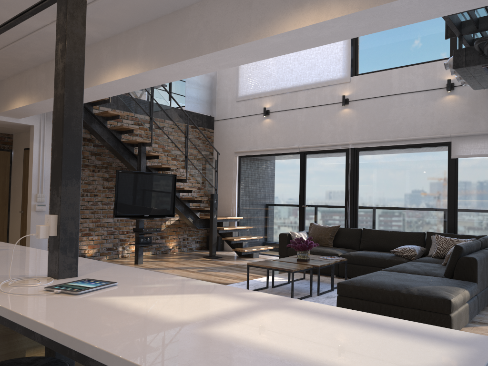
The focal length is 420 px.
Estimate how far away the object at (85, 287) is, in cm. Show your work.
Edge pixels: (44, 289), (117, 283)
Actual span ≈ 30.5 cm
Span in pixels = √((117 - 44)² + (289 - 283)²) = 73 px
Distance = focal length · actual span / span in pixels = 420 · 30.5 / 73 = 175.5 cm
